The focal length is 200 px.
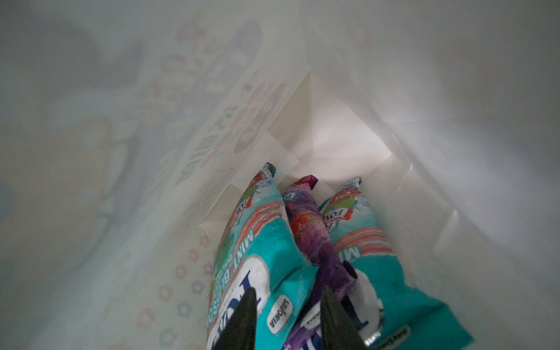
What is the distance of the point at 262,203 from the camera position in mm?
156

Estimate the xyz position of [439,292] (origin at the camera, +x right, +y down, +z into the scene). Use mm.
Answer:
(113, 75, 144)

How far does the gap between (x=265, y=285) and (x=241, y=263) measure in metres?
0.026

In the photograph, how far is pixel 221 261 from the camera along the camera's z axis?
0.159 m

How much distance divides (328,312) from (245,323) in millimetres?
31

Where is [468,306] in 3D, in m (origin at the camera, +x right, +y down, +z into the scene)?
(0.123, 0.077, 0.131)

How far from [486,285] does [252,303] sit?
153mm

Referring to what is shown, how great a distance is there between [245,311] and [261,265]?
0.150ft

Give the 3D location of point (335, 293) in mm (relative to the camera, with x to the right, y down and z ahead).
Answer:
(26, 54, 103)

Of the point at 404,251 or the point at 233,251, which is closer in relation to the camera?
the point at 233,251

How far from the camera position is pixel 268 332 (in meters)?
0.108

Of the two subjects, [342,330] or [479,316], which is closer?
[342,330]

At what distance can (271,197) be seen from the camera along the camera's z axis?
6.27 inches

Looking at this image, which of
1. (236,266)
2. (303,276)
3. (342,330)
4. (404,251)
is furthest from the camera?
(404,251)

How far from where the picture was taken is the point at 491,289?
12.7 centimetres

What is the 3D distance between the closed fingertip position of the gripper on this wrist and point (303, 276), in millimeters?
18

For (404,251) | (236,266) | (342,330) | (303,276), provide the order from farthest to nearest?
1. (404,251)
2. (236,266)
3. (303,276)
4. (342,330)

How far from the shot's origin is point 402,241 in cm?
17.2

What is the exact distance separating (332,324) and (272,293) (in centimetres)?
4.9

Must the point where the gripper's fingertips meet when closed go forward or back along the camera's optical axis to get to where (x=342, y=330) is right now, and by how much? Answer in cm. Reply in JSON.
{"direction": "back", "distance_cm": 2.8}

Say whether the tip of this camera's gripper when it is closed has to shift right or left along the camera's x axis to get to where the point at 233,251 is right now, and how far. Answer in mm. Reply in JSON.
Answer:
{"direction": "left", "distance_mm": 37}

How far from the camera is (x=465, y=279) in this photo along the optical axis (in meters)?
0.137

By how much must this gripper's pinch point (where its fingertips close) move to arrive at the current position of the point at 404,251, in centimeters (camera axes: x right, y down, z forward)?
(10.3, 0.3, 7.4)

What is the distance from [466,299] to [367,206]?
0.090 m

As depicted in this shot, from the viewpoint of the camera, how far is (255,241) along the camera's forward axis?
134 mm

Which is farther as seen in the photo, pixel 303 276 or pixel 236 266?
pixel 236 266

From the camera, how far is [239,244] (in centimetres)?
14.4
